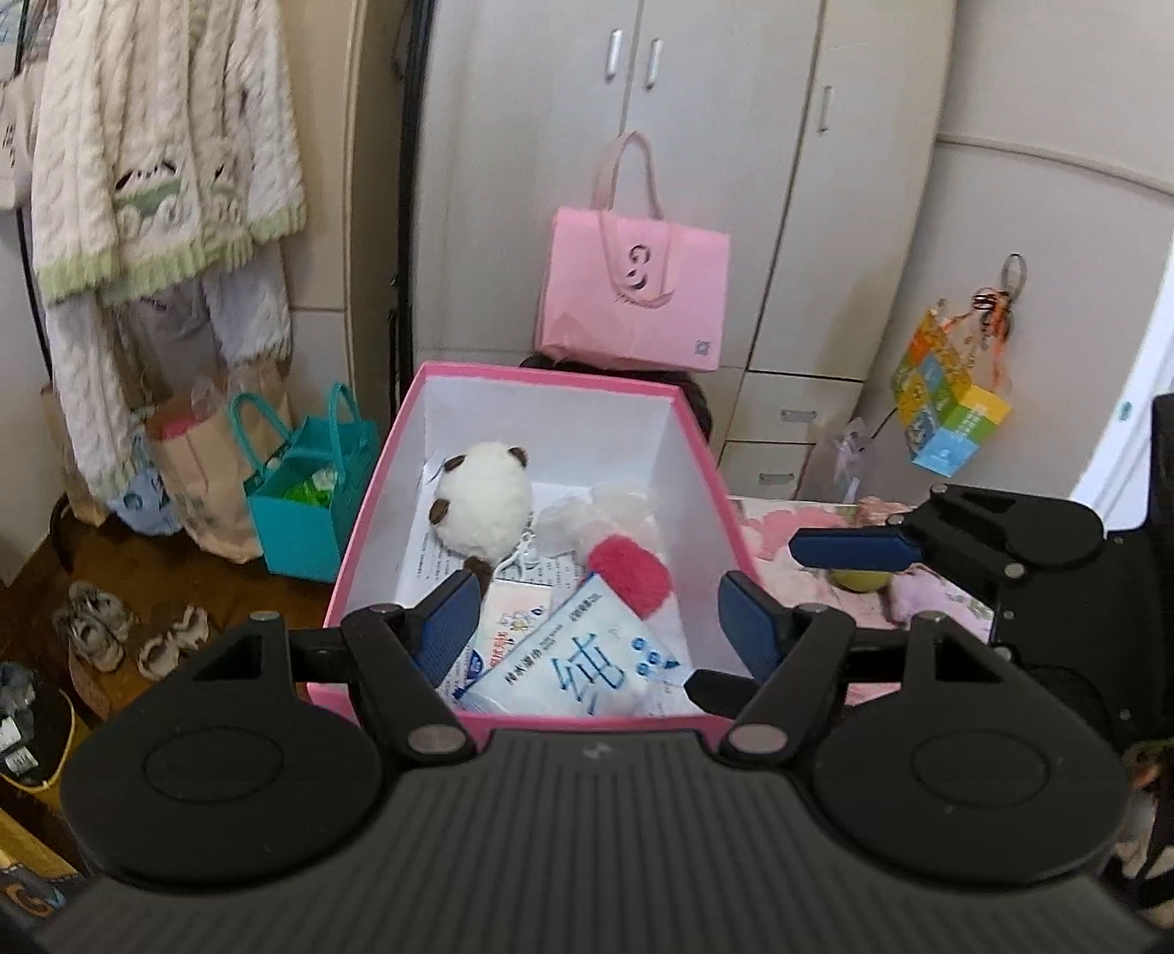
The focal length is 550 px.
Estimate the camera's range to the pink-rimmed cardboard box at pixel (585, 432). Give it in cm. about 43 centimetres
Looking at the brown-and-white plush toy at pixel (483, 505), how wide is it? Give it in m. about 0.06 metres
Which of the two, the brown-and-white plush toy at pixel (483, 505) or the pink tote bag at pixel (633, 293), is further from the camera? the pink tote bag
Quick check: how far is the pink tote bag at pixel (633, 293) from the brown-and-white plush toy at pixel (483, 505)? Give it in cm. about 63 centimetres
